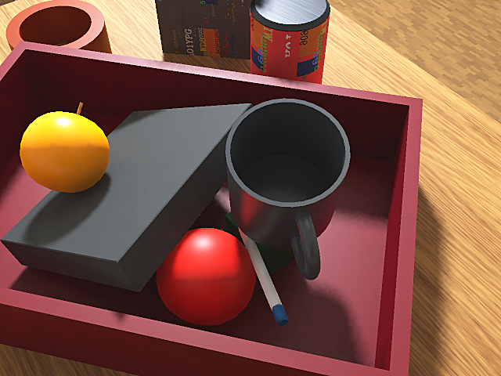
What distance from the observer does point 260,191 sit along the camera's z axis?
0.43m

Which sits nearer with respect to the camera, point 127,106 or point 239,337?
point 239,337

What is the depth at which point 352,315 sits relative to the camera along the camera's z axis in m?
0.44

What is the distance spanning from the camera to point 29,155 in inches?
16.30

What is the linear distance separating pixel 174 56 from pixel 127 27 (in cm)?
8.4

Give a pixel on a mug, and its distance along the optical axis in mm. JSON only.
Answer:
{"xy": [286, 170], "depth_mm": 443}

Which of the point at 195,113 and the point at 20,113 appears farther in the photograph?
the point at 20,113

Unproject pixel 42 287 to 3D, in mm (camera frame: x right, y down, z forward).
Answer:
(-167, 79, 453)

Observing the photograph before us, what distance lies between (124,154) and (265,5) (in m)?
0.19

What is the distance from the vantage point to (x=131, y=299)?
0.45 m

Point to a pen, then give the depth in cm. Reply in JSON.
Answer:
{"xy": [265, 280], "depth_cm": 39.0}

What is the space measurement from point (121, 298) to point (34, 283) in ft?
0.24

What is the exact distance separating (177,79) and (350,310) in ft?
0.84

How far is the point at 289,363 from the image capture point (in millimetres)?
338

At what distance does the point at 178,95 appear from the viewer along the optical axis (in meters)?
0.54

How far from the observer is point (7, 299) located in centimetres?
36.6

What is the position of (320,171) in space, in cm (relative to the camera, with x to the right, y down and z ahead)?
(5.5, -1.3, 44.2)

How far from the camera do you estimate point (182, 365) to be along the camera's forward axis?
0.38 meters
